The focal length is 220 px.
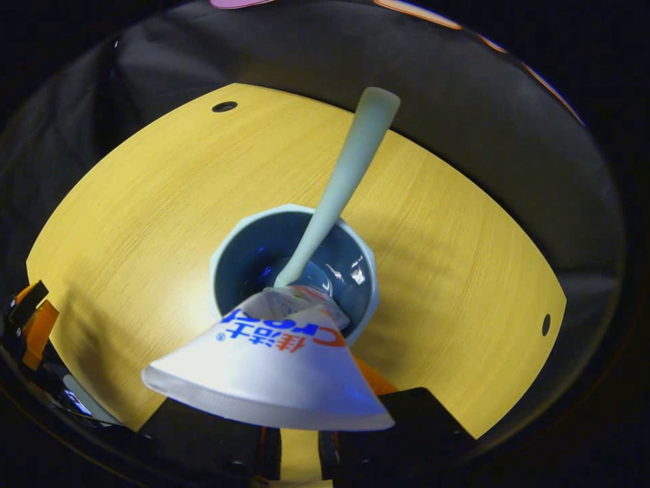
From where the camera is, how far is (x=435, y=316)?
0.223 meters

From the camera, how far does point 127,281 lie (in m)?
0.182

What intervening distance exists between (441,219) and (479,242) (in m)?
0.081

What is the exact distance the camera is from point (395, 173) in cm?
29.6

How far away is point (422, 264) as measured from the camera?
0.246 metres

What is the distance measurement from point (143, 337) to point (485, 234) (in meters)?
0.497

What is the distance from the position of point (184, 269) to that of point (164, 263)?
0.098 feet

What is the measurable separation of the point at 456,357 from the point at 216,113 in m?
0.596

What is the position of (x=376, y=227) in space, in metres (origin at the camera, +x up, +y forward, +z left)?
(0.022, 0.256, -0.062)

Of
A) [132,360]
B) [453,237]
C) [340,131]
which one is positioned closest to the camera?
[132,360]

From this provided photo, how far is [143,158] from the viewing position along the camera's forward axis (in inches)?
9.99

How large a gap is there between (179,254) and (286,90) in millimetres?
450

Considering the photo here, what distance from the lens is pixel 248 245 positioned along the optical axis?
110 millimetres

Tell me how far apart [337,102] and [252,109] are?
169 millimetres

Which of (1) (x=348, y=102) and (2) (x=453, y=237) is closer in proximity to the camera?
(2) (x=453, y=237)

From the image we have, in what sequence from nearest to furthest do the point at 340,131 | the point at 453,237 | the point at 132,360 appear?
the point at 132,360
the point at 453,237
the point at 340,131

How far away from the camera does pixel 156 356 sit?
156 mm

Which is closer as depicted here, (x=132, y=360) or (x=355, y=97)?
(x=132, y=360)

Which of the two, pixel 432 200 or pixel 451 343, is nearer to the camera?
pixel 451 343

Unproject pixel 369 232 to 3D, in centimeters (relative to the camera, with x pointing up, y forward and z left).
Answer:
(1.5, 25.1, -5.2)

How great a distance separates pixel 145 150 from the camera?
0.261m

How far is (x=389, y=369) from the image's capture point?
19.3 cm

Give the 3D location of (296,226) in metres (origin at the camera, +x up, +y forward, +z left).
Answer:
(0.010, 0.113, 0.015)
